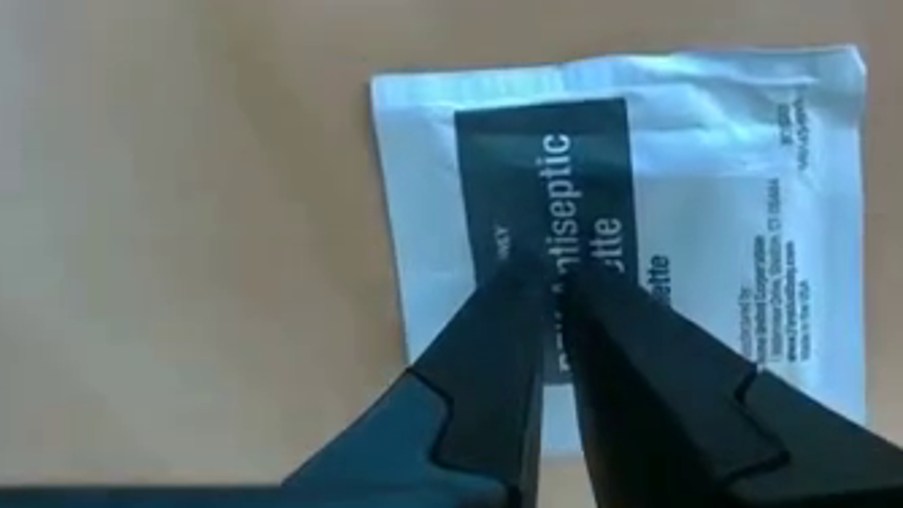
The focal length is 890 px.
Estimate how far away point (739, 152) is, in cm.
9.1
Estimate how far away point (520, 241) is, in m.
0.095
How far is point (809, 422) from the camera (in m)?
0.066
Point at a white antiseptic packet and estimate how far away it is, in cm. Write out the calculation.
Location: (663, 168)
Opposite edges: (393, 233), (861, 233)
Apparent size = 861 - 393 = 468 px
Actual size ≈ 5.0 cm
Distance = focal length · actual size / apparent size = 890 · 5.0 / 468 = 9.5 cm
